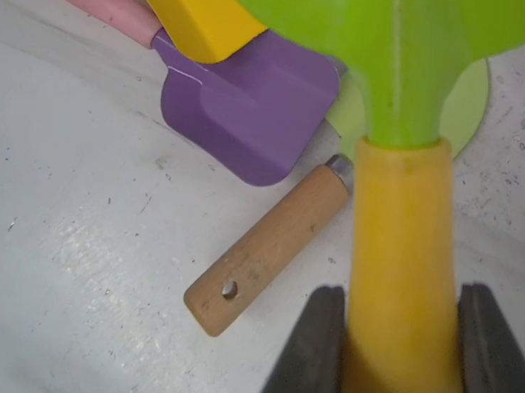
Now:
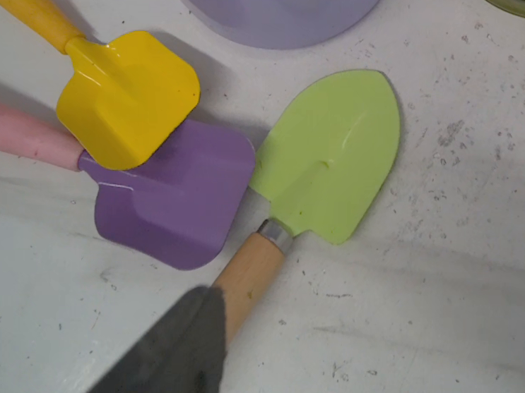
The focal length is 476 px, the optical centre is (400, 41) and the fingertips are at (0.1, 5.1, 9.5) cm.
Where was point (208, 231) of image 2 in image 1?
[278, 152]
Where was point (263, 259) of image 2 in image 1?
[331, 195]
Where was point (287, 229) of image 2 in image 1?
[355, 170]
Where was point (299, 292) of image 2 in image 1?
[353, 235]
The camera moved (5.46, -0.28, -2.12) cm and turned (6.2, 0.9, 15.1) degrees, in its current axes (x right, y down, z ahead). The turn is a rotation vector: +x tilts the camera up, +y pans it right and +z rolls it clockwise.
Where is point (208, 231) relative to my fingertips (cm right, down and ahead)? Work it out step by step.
Match in image 1: (278, 152)
Lens distortion: small
Without the rotation = (278, 152) rotated by (-6.2, -0.9, -15.1) degrees = (307, 238)
Disparity in x = 307 - 208 = 99 px
Pixels from centre = 307 - 400 = -93 px
Depth = (focal length * move right - pixels from centre * move ahead) / disparity = (476 * 5.46 - (-93) * (-2.12)) / 99 = (2598.96 - 197.16) / 99 = 2401.8 / 99 = 24.3 cm
Right of the camera ~ -9.8 cm
Down from the camera ~ 9.0 cm
Offset = (right, down, depth) - fingertips = (-9.8, 9.0, 24.3) - (0.1, 5.1, 9.5) = (-9.9, 3.9, 14.8) cm
Between the fingers? no
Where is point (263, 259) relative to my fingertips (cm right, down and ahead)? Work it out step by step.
Match in image 1: (331, 195)
Lens distortion: small
Without the rotation = (331, 195) rotated by (-6.2, -0.9, -15.1) degrees = (372, 268)
Disparity in x = 372 - 263 = 109 px
Pixels from centre = 372 - 400 = -28 px
Depth = (focal length * move right - pixels from centre * move ahead) / disparity = (476 * 5.46 - (-28) * (-2.12)) / 109 = (2598.96 - 59.36) / 109 = 2539.6 / 109 = 23.3 cm
Right of the camera ~ -6.7 cm
Down from the camera ~ 10.0 cm
Offset = (right, down, depth) - fingertips = (-6.7, 10.0, 23.3) - (0.1, 5.1, 9.5) = (-6.8, 4.9, 13.8) cm
Between the fingers? no
